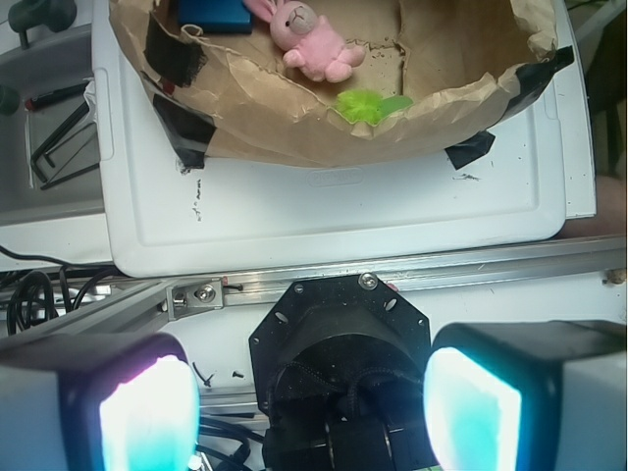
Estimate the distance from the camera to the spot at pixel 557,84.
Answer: Approximately 28.4 cm
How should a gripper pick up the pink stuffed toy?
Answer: Grip its soft body gently.
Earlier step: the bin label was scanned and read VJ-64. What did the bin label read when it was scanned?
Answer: The bin label read VJ-64.
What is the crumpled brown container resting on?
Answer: It is resting on a white plastic surface that looks like a lid or tray.
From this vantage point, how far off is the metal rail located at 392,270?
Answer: Approximately 28.3 cm
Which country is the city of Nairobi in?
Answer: Kenya
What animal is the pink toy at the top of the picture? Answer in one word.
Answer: Rabbit
